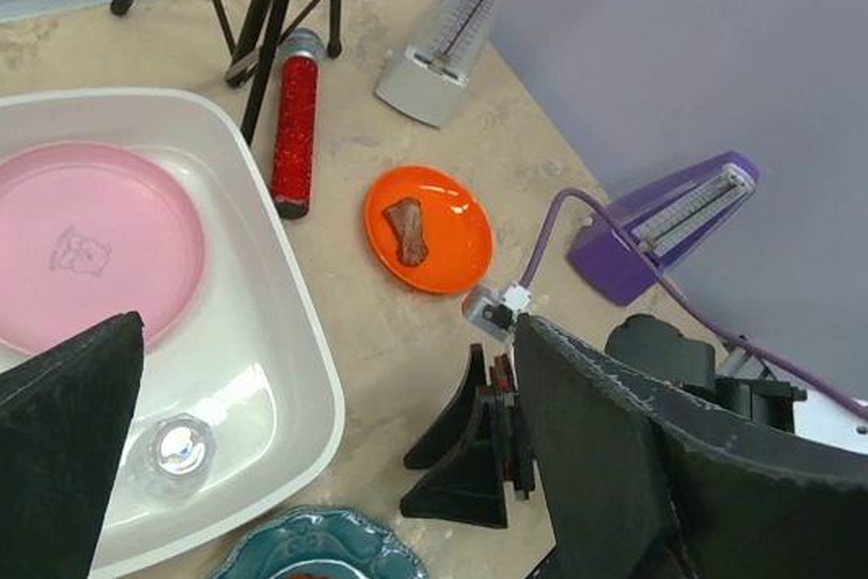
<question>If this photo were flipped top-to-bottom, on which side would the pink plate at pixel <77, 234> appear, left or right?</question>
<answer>left</answer>
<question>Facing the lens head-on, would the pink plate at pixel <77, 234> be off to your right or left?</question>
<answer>right</answer>
